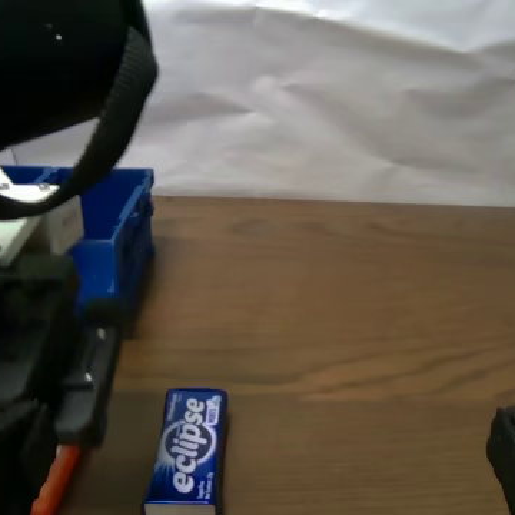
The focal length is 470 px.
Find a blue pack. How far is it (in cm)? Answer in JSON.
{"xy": [185, 487], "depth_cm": 23.6}
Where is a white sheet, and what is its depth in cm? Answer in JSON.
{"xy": [481, 102], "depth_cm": 55.7}
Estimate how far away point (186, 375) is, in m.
0.337
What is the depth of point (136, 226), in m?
0.396
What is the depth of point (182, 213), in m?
0.568
